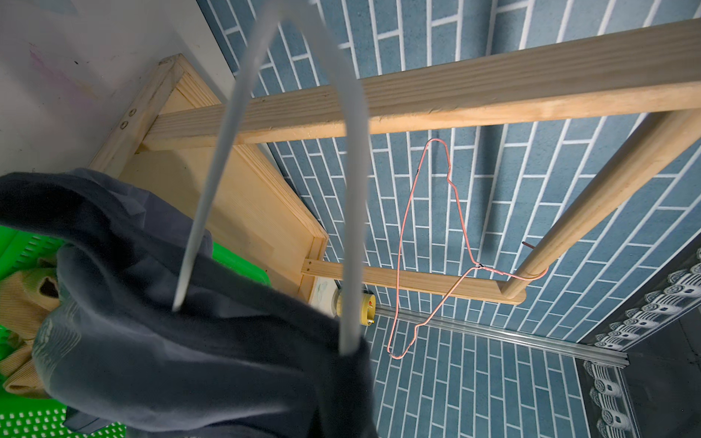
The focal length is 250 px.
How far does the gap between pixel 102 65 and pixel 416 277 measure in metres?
0.674

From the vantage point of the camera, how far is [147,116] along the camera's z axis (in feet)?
1.070

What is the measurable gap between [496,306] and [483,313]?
6.6cm

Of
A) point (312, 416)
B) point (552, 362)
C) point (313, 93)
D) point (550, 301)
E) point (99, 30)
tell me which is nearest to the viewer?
point (312, 416)

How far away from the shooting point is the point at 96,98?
31.9cm

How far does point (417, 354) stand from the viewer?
3.012 feet

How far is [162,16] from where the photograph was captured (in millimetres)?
393

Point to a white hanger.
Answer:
(227, 152)

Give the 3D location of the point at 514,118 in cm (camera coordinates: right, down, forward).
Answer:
(10.6, -6.0, 17.1)

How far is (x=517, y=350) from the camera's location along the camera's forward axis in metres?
0.865

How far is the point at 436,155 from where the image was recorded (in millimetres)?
524

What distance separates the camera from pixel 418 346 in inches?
36.88

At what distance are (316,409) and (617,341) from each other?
1064mm

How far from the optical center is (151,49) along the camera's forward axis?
0.378 meters

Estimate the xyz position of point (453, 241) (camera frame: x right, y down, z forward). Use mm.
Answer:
(273, 61, 675)

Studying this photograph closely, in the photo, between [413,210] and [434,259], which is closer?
[413,210]

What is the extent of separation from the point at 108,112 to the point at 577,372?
129.2 cm

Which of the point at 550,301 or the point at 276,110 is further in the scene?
the point at 550,301
